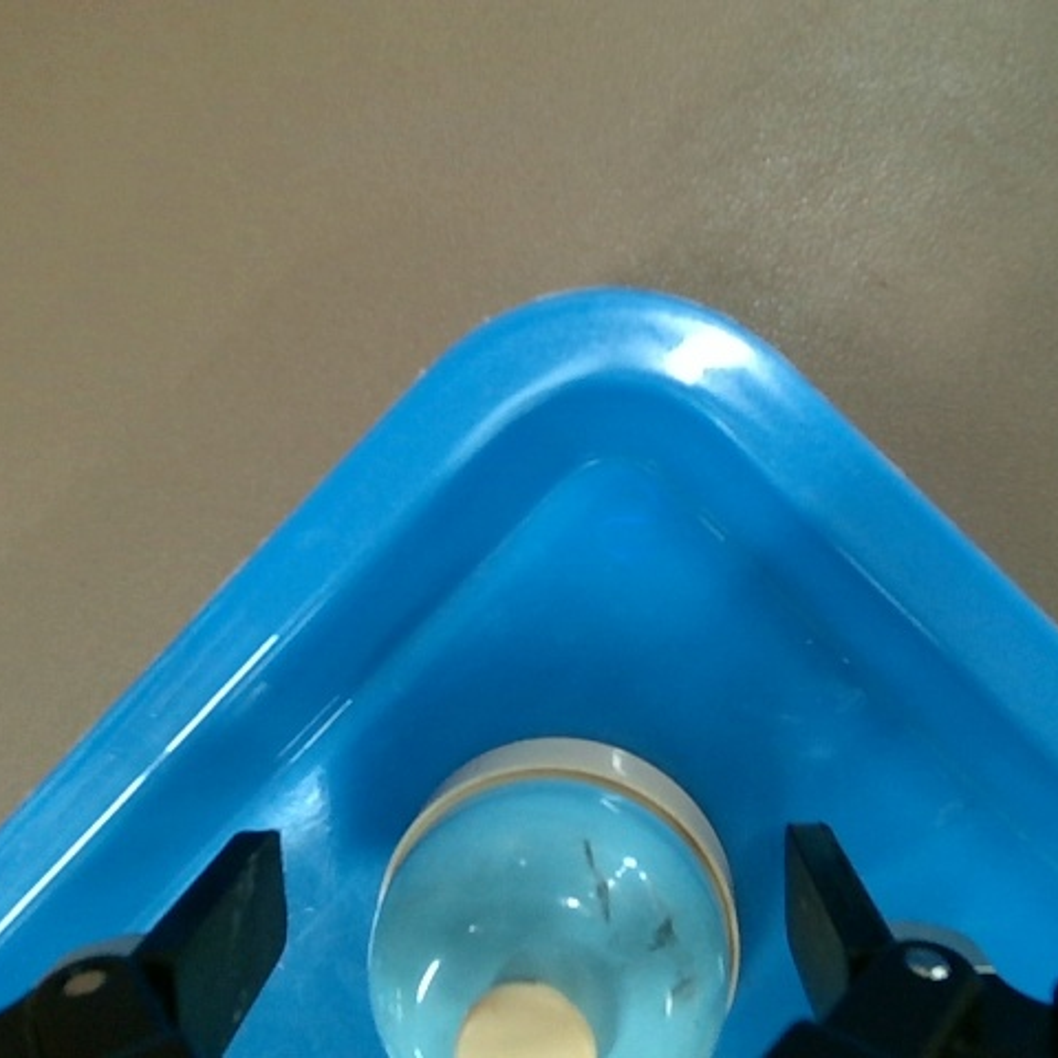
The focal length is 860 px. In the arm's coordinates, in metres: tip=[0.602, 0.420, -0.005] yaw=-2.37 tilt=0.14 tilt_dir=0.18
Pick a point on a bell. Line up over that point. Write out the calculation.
Bell: at (554, 882)
Where the gripper would land: (535, 842)
Offset right in the picture ≈ 0.009 m
Offset up in the picture ≈ 0.008 m (measured parallel to the ground, though from here the point appears below the landing spot)
Picture right, in the arm's axes = (cos(yaw), sin(yaw)) = (cos(-2.37), sin(-2.37)) = (-0.717, -0.697)
Picture up, in the arm's axes = (-sin(yaw), cos(yaw)) = (0.697, -0.717)
Move = offset right * picture right + offset up * picture up = 0.009 * (-0.717, -0.697) + 0.008 * (0.697, -0.717) = (-0.001, -0.012) m
New position = tip + move = (0.602, 0.420) + (-0.001, -0.012) = (0.601, 0.408) m
Distance to move = sqrt((-0.001)^2 + (-0.012)^2) = 0.012 m
Lined up before the move (within 0.02 m)? 0.012 < 0.02, so yes
